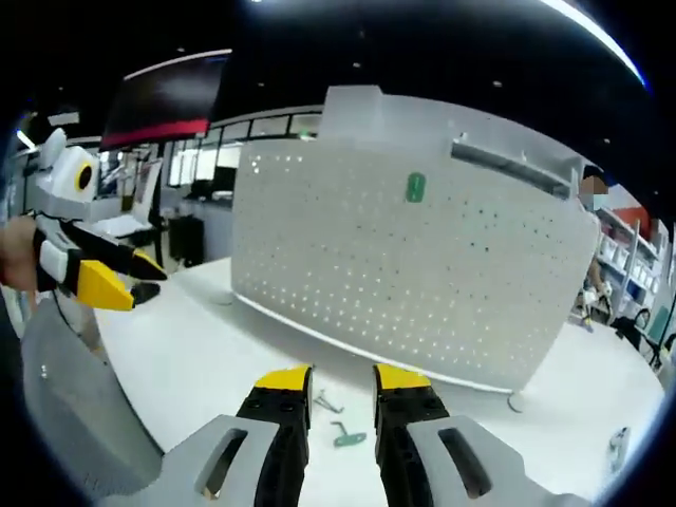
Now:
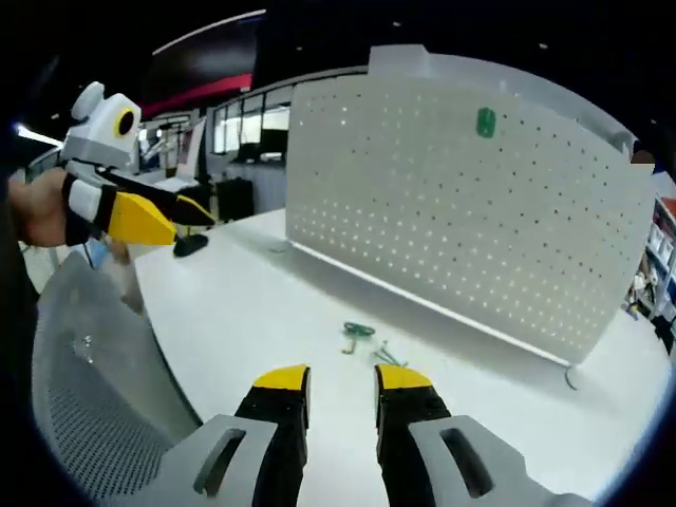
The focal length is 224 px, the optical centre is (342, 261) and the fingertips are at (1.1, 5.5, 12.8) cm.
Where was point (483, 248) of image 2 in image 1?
[412, 301]
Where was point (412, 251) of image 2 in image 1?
[345, 307]
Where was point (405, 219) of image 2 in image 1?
[338, 278]
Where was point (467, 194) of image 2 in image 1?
[397, 253]
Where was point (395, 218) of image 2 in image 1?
[330, 277]
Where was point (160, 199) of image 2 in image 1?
[117, 255]
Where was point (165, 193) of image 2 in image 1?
[122, 249]
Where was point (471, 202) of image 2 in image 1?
[401, 260]
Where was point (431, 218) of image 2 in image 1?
[362, 276]
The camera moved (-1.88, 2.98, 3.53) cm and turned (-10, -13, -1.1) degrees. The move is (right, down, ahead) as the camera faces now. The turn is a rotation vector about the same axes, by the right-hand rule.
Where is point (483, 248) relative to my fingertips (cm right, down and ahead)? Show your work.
In image 1: (412, 301)
Lens distortion: too large to triangulate
Depth: about 28.3 cm
Right of the camera: about 20.8 cm
Down from the camera: about -1.8 cm
Offset = (right, down, depth) - fingertips = (20.8, -1.8, 28.3) - (1.1, 5.5, 12.8) = (19.7, -7.3, 15.5) cm
Between the fingers? no
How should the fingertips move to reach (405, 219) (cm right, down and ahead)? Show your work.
In image 1: (338, 278)
Lens distortion: too large to triangulate
Depth: about 34.3 cm
Right of the camera: about 10.0 cm
Down from the camera: about -6.7 cm
Offset = (right, down, depth) - fingertips = (10.0, -6.7, 34.3) - (1.1, 5.5, 12.8) = (8.9, -12.2, 21.5) cm
Between the fingers? no
